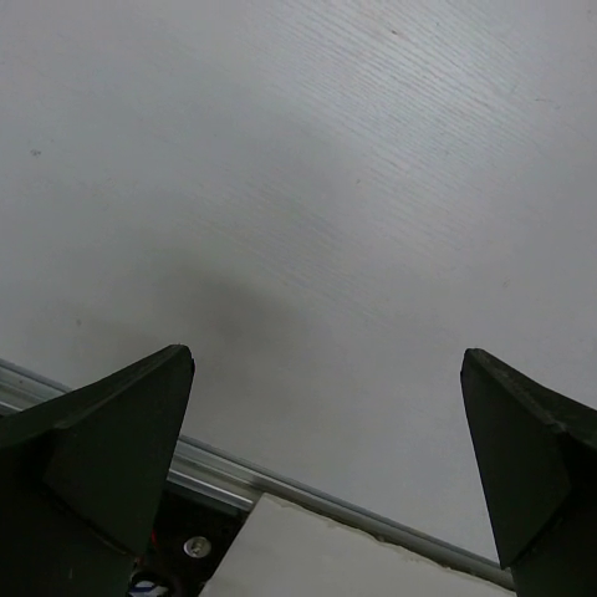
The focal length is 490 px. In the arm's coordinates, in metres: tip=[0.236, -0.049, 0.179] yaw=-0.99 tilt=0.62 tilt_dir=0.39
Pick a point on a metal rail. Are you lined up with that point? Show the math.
Metal rail: at (265, 479)
Spot straight below the gripper: (299, 257)
Error right in the picture ~ -0.029 m
Error up in the picture ~ -0.166 m
Picture right, in the arm's axes = (cos(yaw), sin(yaw)) = (cos(-0.99), sin(-0.99)) = (0.549, -0.836)
Picture up, in the arm's axes = (-sin(yaw), cos(yaw)) = (0.836, 0.549)
Move = error right * picture right + error up * picture up = -0.029 * (0.549, -0.836) + (-0.166) * (0.836, 0.549) = (-0.155, -0.067) m
Target = tip + move = (0.236, -0.049) + (-0.155, -0.067) = (0.081, -0.116) m
Distance to move = sqrt((-0.155)**2 + (-0.067)**2) = 0.169 m
Lined up (within 0.02 m)? 0.169 >= 0.02, so no
